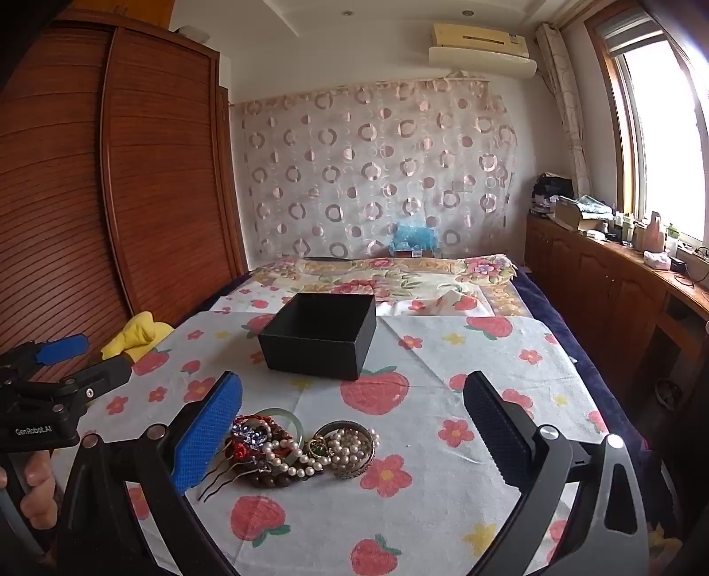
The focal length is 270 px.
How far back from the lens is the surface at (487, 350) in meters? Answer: 0.34 m
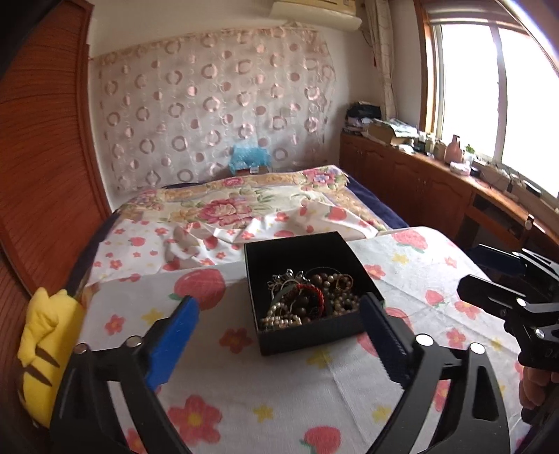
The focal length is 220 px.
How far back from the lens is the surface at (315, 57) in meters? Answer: 1.49 m
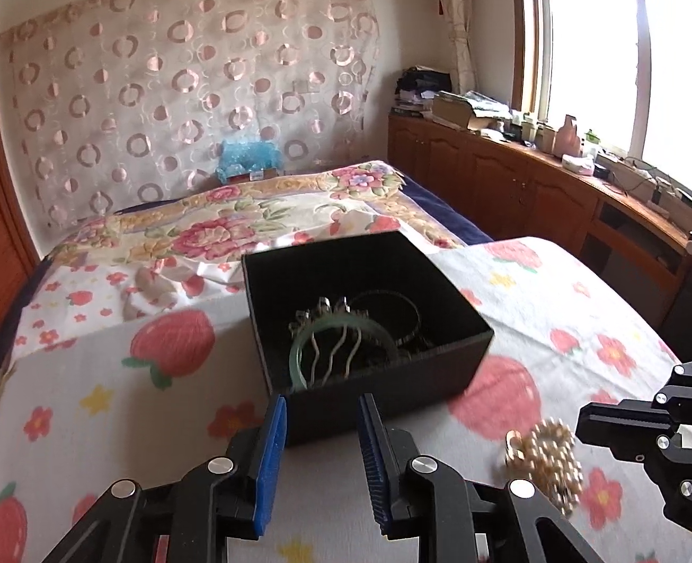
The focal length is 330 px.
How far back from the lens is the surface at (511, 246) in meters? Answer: 0.38 m
